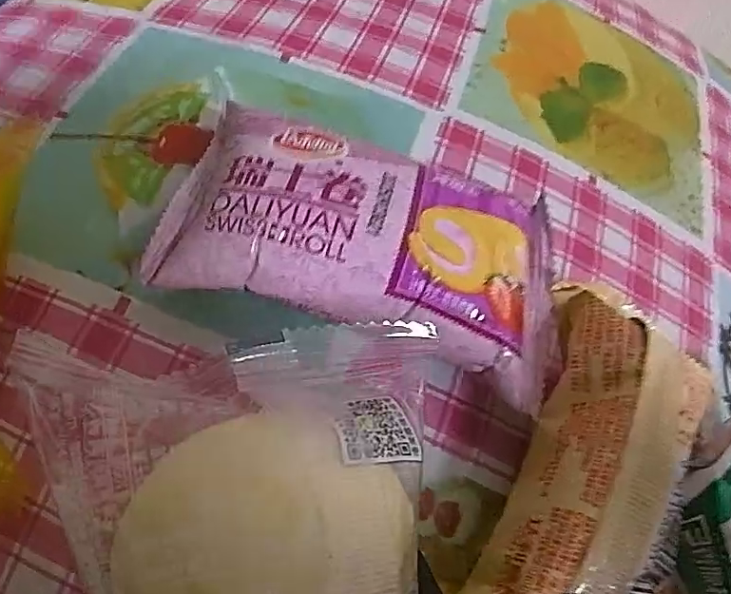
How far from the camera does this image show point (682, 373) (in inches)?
5.17

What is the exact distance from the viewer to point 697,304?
0.200 meters

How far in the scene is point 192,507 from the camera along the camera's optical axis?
0.272ft

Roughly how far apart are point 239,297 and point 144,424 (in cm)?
6.9

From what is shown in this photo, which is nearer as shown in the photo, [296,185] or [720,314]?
[296,185]

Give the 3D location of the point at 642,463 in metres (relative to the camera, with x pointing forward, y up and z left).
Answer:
(0.117, -0.034, -0.064)

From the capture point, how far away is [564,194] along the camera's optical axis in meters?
0.206

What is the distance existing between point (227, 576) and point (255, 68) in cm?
17.9

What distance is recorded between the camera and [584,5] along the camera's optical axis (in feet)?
0.881

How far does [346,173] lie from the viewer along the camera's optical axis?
0.465 feet

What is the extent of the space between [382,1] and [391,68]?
4.8 cm

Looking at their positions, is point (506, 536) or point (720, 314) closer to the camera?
point (506, 536)

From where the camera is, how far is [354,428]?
97mm

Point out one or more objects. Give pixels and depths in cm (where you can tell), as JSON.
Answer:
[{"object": "purple Swiss roll pack", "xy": [342, 228], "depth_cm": 13.4}, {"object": "clear-wrapped pale round bun", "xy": [266, 532]}]

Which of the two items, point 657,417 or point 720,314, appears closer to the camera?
point 657,417

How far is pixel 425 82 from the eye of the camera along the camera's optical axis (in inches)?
8.57

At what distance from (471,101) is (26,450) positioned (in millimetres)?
194

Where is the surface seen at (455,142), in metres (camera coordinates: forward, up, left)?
(0.205, 0.056, -0.034)
